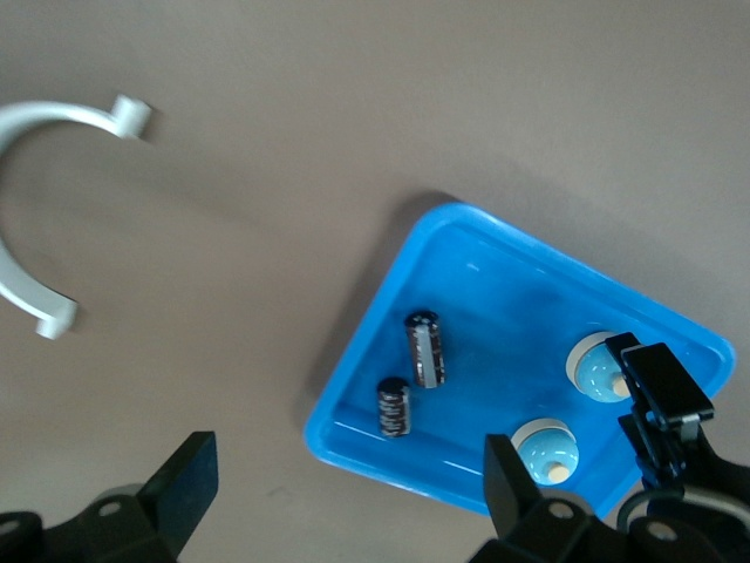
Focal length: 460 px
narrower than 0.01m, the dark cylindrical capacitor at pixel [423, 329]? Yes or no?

No.

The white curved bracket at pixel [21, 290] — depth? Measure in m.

0.34m.

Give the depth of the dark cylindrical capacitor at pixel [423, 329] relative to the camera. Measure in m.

0.37m.

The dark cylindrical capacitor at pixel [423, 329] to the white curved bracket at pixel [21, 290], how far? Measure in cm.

31cm.

